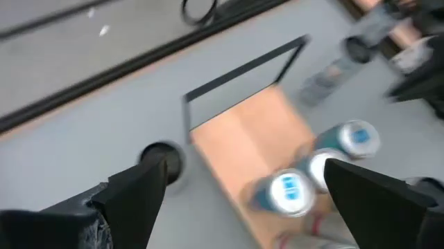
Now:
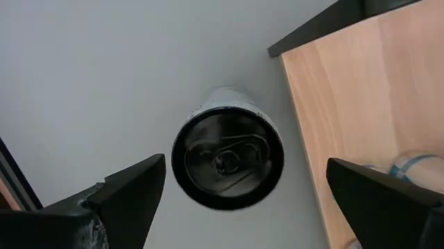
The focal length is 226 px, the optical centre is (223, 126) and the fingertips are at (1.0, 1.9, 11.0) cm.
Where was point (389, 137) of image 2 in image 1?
[256, 162]
